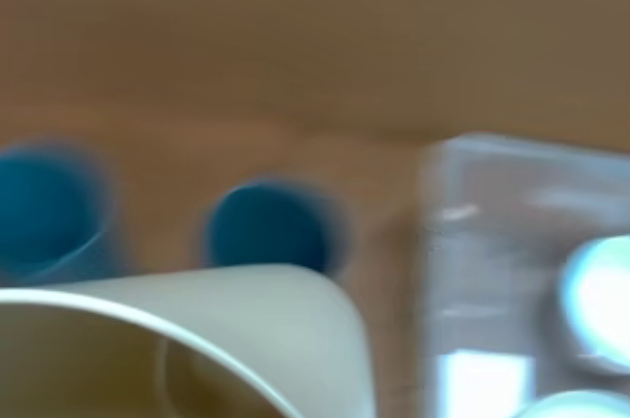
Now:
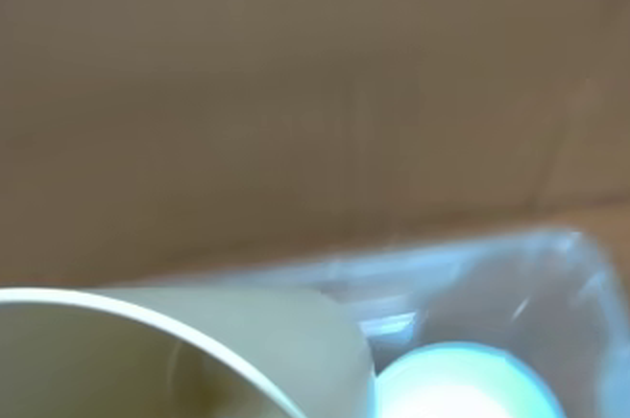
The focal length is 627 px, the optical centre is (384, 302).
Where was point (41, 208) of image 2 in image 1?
[396, 67]
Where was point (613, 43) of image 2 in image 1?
out of view
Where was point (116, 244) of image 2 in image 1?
[418, 109]
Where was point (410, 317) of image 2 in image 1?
out of view
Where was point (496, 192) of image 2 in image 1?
out of view
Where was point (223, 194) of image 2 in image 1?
[513, 94]
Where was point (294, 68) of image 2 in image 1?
[621, 22]
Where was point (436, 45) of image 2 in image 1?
out of view
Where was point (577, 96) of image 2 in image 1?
out of view
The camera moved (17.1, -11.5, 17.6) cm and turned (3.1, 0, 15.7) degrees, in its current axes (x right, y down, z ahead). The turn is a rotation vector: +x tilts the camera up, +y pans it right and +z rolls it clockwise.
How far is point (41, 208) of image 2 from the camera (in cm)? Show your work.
Same point in image 1: (396, 67)
Lens distortion: small
Corrected for the turn = (396, 67) rotated by (-3.1, 0, -15.7) degrees = (337, 110)
Parallax in x = 337 - 41 = 296 px
Pixels from centre = 337 - 384 = -47 px
Depth = (focal length × move right - pixels from centre × move ahead) / parallax = (627 × 17.1 - (-47) × 17.6) / 296 = (10721.7 - (-827.2)) / 296 = 11548.9 / 296 = 39.0 cm
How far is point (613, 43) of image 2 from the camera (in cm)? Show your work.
Same point in image 1: out of view, so can't triangulate
Estimated depth ≈ 35.2 cm
